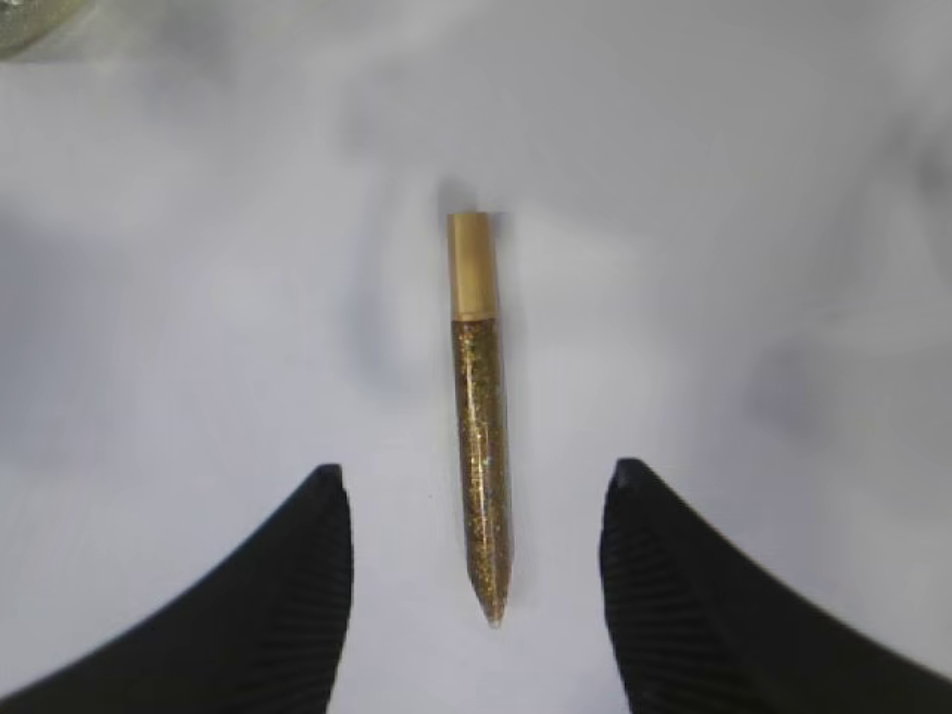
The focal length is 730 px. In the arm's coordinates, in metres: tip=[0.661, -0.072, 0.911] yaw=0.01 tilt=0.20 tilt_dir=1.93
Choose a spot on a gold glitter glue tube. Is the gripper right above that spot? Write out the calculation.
Gold glitter glue tube: pixel (478, 360)
Where the gripper would land: (489, 336)
Error right in the picture ≈ -0.004 m
Error up in the picture ≈ -0.007 m
Picture right, in the arm's axes = (cos(yaw), sin(yaw)) = (cos(0.01), sin(0.01)) = (1.000, 0.010)
Picture up, in the arm's axes = (-sin(yaw), cos(yaw)) = (-0.010, 1.000)
Move = error right * picture right + error up * picture up = -0.004 * (1.000, 0.010) + (-0.007) * (-0.010, 1.000) = (-0.004, -0.007) m
New position = tip + move = (0.661, -0.072) + (-0.004, -0.007) = (0.657, -0.079) m
Length of the move = sqrt((-0.004)^2 + (-0.007)^2) = 0.008 m
Lined up (within 0.02 m)? 0.008 < 0.02, so yes
